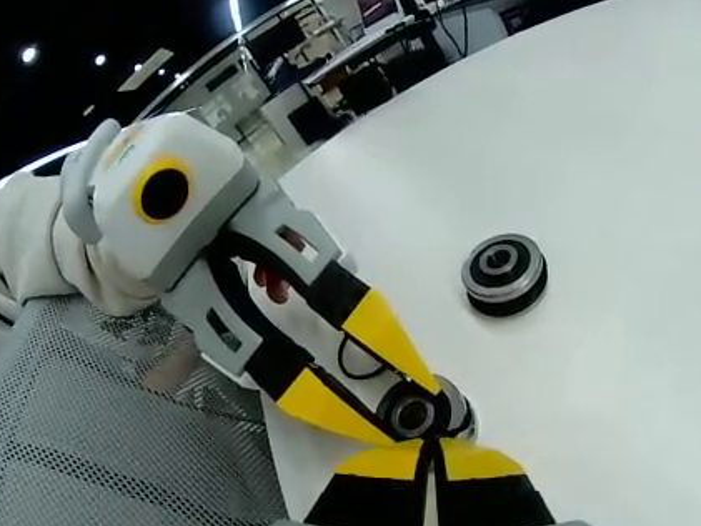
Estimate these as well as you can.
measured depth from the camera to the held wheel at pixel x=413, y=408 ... 133 mm
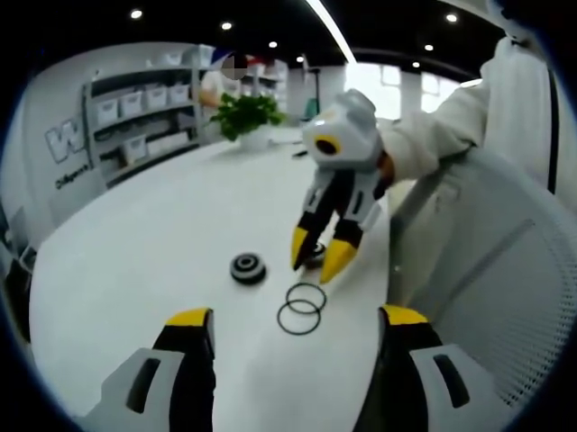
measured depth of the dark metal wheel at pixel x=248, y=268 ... 216 mm
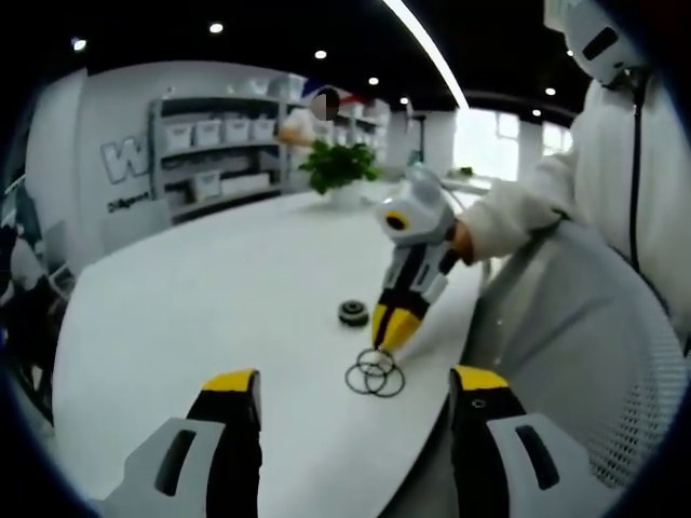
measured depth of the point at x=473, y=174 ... 3735 mm
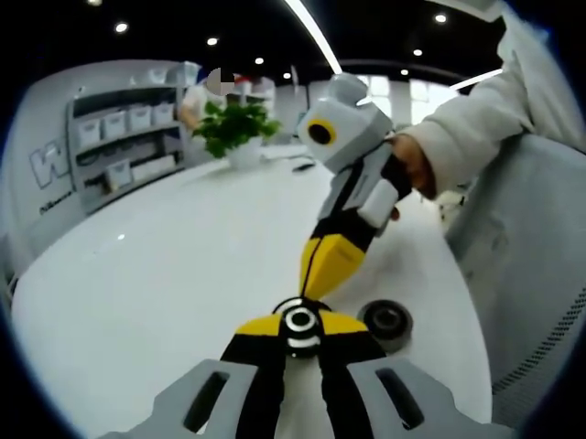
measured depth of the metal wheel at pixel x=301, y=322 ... 118 mm
